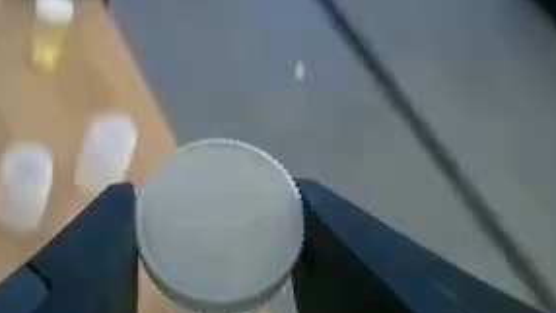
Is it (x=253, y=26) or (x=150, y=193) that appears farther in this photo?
(x=253, y=26)

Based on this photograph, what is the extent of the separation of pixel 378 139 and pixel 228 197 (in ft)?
6.376

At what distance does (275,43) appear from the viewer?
2064mm

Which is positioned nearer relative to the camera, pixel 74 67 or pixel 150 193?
pixel 150 193

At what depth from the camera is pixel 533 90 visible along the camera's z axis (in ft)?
8.055

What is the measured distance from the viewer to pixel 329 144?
1928mm

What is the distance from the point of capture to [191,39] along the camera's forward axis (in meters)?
1.929

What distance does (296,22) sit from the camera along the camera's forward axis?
2.153 metres

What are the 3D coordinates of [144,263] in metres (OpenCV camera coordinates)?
(-0.020, 0.016, 0.093)

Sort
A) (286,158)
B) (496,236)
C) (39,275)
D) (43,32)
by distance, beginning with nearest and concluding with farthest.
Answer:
(39,275) < (43,32) < (286,158) < (496,236)

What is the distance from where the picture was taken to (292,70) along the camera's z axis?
203.1 centimetres

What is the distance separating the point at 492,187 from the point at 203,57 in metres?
0.979

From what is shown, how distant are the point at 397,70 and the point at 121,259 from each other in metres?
2.207

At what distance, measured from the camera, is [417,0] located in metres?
2.480

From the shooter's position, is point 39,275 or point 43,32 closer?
point 39,275

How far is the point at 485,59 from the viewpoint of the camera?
2.446 m

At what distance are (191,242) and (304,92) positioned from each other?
191.8 cm

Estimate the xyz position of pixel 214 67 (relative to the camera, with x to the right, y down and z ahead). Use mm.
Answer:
(-196, -272, 1904)

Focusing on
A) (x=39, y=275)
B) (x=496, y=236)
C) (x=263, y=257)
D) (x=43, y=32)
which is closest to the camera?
(x=39, y=275)

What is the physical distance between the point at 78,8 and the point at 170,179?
0.441 meters

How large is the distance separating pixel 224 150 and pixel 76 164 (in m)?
0.339

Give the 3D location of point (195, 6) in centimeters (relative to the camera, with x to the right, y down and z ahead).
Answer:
(-27.0, -48.5, 200.4)

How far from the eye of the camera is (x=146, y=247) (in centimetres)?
9.3
